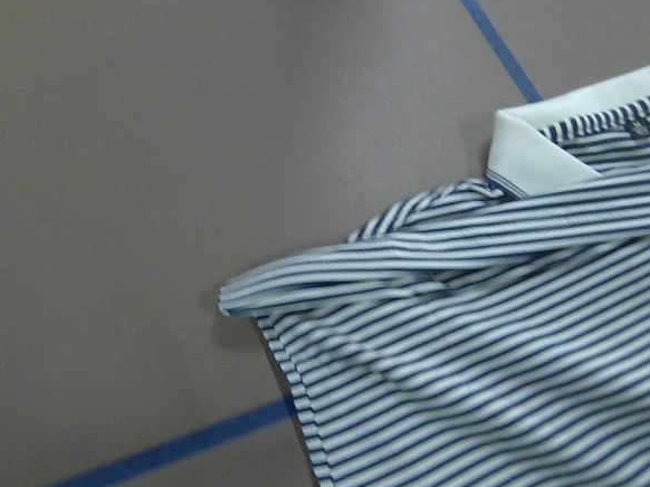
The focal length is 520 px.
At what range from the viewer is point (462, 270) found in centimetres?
26.9

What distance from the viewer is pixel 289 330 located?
25.5cm

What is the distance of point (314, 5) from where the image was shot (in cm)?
33.9

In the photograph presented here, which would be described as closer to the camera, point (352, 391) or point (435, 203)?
point (352, 391)

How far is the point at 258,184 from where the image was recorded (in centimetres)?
28.7

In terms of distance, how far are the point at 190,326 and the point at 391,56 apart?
7.94 inches

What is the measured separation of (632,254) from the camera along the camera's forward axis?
27.7 cm

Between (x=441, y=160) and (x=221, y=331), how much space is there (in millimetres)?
154

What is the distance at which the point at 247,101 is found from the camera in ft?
1.014

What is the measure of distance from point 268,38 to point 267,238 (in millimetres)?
137

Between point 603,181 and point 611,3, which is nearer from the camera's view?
point 603,181

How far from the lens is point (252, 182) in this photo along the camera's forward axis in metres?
0.288

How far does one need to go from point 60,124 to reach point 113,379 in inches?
6.04

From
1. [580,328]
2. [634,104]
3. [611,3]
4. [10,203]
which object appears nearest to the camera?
[580,328]

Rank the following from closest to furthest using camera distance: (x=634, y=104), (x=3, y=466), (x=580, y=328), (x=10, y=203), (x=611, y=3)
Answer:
(x=3, y=466)
(x=580, y=328)
(x=10, y=203)
(x=634, y=104)
(x=611, y=3)

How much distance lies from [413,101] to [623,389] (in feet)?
0.620

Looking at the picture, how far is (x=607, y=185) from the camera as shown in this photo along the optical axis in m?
0.288

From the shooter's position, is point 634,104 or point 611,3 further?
point 611,3

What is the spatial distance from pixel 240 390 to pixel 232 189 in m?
0.108

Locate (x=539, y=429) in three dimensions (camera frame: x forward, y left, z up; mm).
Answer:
(239, -99, -86)

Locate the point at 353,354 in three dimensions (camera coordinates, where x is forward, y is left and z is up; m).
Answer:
(0.249, -0.014, -0.053)

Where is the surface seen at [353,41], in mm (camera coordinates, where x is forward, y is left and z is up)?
(327, -18, 126)

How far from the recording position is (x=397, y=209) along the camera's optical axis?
279 mm
